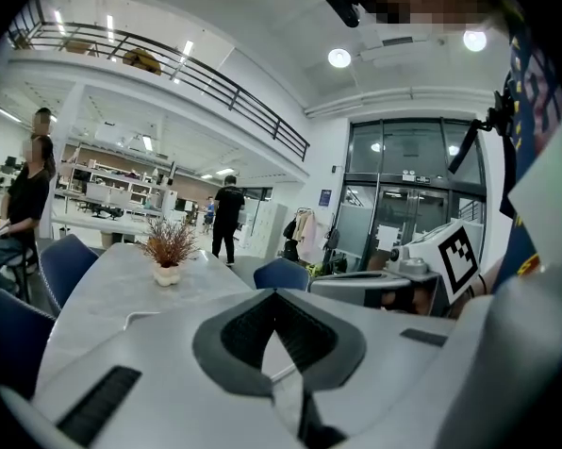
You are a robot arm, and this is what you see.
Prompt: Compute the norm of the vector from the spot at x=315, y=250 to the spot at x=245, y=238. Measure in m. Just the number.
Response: 2.26

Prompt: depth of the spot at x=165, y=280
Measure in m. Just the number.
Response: 0.42

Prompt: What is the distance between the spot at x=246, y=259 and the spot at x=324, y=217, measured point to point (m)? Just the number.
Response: 2.14

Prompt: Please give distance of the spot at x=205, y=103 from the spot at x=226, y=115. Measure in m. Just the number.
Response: 0.43

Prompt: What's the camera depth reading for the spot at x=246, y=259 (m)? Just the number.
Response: 3.34

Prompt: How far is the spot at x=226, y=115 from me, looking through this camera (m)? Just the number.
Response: 2.01

